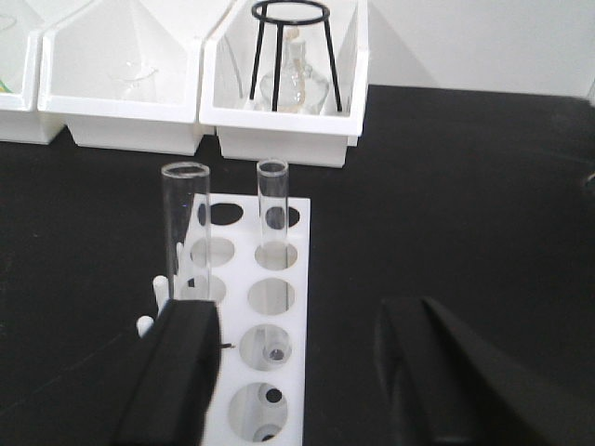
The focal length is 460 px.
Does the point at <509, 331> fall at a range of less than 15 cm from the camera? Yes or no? no
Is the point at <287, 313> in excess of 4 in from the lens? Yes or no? yes
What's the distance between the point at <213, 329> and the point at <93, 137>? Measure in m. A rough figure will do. 0.43 m
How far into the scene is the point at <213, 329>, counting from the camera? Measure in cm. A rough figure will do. 11 cm
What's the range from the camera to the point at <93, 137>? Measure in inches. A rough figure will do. 19 in
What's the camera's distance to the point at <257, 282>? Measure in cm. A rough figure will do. 23 cm
